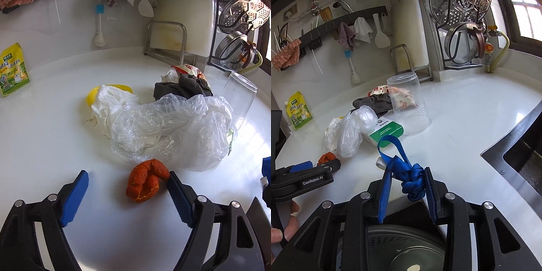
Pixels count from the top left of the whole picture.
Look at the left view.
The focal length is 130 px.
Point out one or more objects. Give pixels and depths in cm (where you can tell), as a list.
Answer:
- snack wrapper (188,71): 16.9 cm
- yellow lid (93,95)
- grey cloth (181,87): 14.5 cm
- curled orange peel (146,183): 10.3 cm
- yellow pouch (12,71)
- clear plastic bag (169,129)

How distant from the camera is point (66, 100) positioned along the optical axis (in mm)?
215

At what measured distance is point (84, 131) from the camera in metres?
0.163

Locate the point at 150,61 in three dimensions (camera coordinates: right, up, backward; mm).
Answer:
(61, 274, -414)

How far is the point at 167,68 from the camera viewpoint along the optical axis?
0.369m

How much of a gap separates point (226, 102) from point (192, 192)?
0.105 metres

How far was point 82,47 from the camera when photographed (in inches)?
14.28

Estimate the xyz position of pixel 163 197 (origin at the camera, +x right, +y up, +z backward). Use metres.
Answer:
(0.028, -0.059, -0.110)

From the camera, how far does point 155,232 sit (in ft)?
0.286

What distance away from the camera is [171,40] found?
13.39 inches

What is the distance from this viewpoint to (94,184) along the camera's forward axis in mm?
115

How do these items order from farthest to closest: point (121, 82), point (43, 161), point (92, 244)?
1. point (121, 82)
2. point (43, 161)
3. point (92, 244)

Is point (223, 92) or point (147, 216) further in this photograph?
point (223, 92)

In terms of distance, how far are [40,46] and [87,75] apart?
249 mm

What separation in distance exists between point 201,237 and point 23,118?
0.300 meters

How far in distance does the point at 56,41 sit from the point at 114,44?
0.226 meters

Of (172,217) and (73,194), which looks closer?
(73,194)

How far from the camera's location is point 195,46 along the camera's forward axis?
0.921 feet
